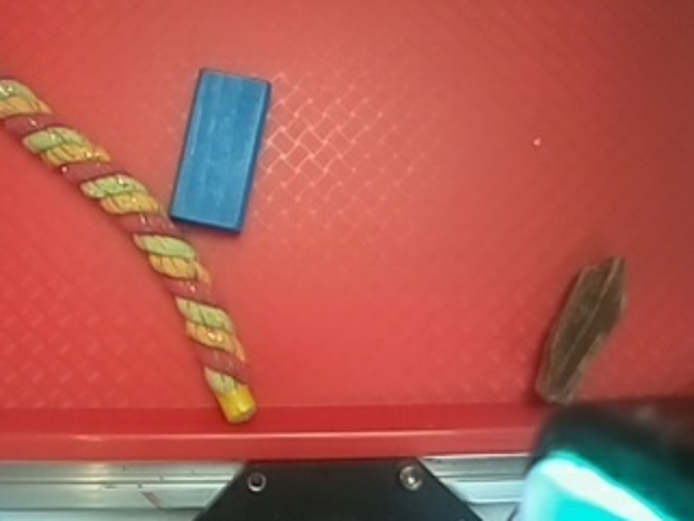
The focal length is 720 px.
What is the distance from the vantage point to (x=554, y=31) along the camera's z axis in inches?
12.50

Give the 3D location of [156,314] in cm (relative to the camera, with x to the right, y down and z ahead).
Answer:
(-7.7, 2.2, 28.7)

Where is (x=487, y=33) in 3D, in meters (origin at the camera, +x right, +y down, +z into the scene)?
(0.061, -0.098, 0.314)

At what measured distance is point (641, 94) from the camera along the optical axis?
1.050 feet

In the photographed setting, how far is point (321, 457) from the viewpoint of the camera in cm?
27.9

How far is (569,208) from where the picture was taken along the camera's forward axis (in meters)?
0.312

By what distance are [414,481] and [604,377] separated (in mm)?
93

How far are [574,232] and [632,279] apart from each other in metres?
0.032

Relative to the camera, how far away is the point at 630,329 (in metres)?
0.310

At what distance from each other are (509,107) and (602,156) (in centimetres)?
4.5

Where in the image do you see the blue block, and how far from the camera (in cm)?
[223, 152], 28.3 cm

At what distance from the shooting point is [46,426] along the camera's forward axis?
26.9 centimetres

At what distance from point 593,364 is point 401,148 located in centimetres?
12.1

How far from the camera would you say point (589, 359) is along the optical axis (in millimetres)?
297

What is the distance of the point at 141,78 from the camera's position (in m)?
0.293
